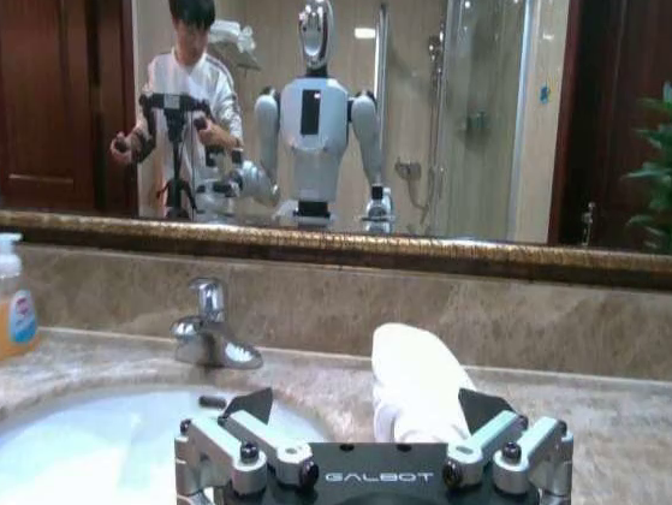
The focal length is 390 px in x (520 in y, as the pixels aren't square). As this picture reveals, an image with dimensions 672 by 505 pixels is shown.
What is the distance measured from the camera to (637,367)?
0.658m

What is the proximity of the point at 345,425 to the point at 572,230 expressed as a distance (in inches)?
61.56

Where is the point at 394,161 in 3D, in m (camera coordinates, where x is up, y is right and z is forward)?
(0.498, 0.434, 2.865)

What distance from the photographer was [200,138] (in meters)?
1.811

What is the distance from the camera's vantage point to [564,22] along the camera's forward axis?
71.16 inches

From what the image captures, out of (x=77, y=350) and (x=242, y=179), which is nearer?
(x=77, y=350)

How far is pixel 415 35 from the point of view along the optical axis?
2.916 metres

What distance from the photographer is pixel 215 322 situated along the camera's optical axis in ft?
2.101

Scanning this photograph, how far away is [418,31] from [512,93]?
81.4cm

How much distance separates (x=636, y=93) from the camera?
54.91 inches

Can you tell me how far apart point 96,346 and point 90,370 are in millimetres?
90

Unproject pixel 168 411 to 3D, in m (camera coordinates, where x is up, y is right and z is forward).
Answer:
(-0.194, -0.271, 0.635)

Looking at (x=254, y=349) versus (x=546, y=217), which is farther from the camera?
(x=546, y=217)

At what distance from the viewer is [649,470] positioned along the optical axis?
442 millimetres

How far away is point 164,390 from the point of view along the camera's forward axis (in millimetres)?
644

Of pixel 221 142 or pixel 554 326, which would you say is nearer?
pixel 554 326

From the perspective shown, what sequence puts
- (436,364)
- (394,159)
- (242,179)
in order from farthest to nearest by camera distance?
(394,159) > (242,179) > (436,364)

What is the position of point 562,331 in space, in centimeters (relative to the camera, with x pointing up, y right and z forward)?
(-10.4, 39.8, 67.1)

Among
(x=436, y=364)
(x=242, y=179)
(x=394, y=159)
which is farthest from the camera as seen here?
(x=394, y=159)

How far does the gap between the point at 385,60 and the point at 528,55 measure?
109.5 cm

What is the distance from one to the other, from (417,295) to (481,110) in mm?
2477

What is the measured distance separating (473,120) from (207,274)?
2.576 metres

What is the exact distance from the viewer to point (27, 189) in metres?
2.168
